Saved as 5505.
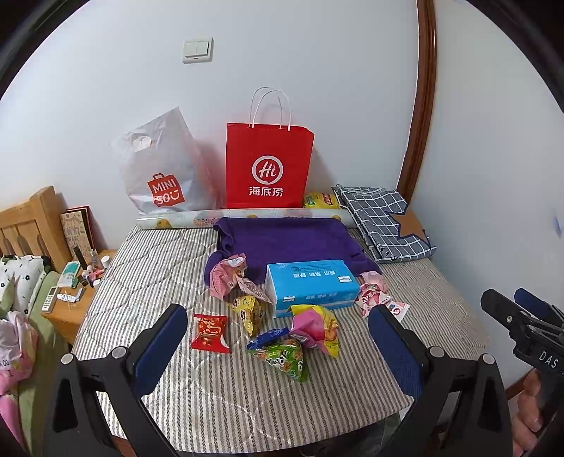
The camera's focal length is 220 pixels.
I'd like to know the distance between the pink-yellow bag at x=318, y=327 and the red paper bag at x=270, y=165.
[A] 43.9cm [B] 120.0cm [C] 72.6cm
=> [A]
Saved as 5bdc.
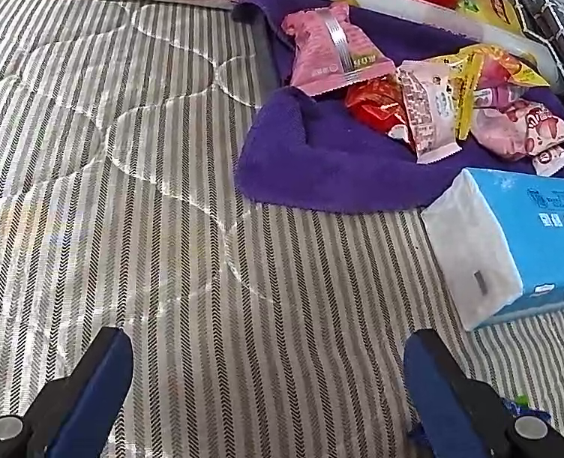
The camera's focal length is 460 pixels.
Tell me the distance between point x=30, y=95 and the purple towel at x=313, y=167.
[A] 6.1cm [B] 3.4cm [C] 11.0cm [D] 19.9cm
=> [D]
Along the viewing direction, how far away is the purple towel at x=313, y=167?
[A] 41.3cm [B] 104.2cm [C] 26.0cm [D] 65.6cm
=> [C]
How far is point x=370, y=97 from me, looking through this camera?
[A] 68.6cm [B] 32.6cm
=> [B]
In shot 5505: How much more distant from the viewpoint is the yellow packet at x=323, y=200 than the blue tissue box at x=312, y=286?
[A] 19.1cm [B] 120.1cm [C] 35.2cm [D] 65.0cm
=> [C]
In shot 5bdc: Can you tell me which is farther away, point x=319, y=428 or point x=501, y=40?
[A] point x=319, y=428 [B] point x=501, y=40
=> [B]
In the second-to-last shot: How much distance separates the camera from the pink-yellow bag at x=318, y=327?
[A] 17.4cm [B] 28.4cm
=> [B]
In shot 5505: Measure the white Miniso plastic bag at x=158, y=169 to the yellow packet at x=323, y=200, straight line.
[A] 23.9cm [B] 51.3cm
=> [B]
